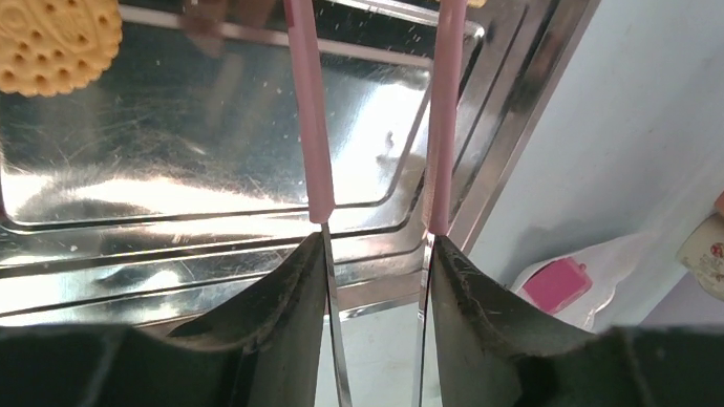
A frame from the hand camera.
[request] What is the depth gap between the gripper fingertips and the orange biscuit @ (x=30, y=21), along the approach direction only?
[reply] ~34 millimetres
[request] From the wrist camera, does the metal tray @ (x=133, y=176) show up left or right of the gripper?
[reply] Left
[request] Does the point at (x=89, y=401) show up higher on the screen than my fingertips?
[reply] No
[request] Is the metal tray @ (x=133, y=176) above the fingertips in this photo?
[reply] Yes
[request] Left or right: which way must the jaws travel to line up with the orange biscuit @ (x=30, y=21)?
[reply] Left
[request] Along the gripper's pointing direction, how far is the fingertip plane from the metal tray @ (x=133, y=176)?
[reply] ~36 millimetres
